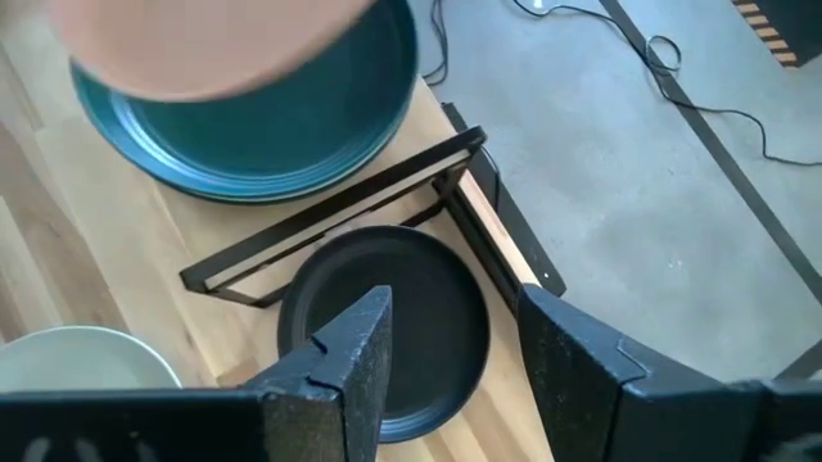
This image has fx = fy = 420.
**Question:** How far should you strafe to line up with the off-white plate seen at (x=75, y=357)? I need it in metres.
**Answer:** 0.311 metres to the left to line up with the off-white plate seen at (x=75, y=357).

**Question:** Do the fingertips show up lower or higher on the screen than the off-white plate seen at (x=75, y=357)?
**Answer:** In the camera image, the fingertips appear higher than the off-white plate seen at (x=75, y=357).

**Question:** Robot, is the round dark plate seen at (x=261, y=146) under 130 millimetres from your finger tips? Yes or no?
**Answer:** no

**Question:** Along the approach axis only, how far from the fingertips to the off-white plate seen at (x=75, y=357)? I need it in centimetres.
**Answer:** Roughly 20.2 centimetres ahead of the tips.

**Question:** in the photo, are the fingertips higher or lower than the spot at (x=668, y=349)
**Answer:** The fingertips are higher in the photo.

